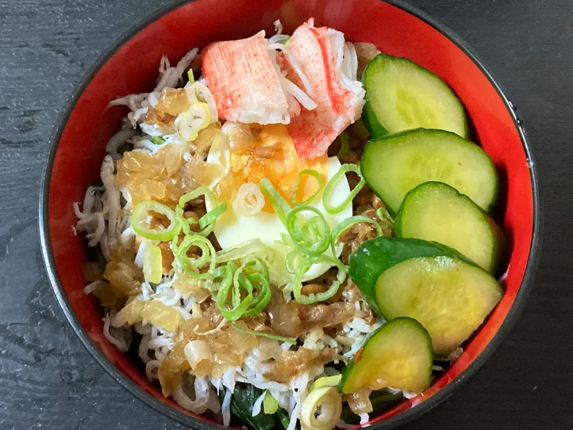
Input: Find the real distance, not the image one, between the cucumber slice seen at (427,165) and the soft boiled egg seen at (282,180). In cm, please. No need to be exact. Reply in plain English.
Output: They're about 5 cm apart.
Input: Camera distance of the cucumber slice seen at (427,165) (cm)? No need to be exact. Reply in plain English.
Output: 21 cm, roughly.
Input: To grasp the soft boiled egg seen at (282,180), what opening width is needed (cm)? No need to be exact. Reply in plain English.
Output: I'd say 4 cm.
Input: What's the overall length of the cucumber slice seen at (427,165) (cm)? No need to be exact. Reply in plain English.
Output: I'd guess 4 cm.
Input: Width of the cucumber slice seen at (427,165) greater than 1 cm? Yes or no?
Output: yes
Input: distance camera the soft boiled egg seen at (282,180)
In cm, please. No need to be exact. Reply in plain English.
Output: Around 22 cm.
